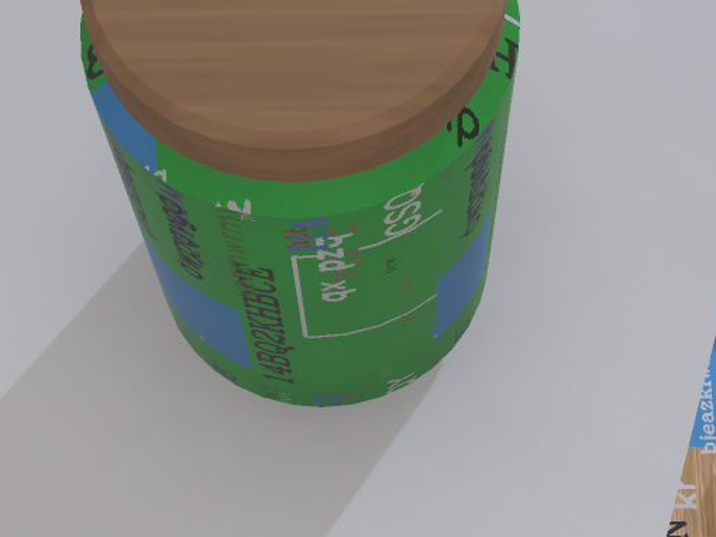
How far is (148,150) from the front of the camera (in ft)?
0.815

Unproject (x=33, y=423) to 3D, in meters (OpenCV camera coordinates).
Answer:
(-0.075, 0.036, 0.340)

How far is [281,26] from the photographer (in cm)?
23.7

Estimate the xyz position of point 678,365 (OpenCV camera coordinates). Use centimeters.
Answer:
(7.4, 2.3, 34.2)

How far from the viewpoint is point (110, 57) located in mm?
236

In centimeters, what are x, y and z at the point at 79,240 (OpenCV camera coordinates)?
(-6.7, -0.7, 35.9)

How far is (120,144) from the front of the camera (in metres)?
0.252

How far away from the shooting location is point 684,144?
0.366m

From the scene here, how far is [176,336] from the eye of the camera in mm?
348

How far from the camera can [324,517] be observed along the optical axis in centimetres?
33.0

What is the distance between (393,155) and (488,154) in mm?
30

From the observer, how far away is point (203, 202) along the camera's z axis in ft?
0.811

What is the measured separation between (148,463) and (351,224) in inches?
4.35

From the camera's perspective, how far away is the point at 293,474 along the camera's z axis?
33.4 centimetres
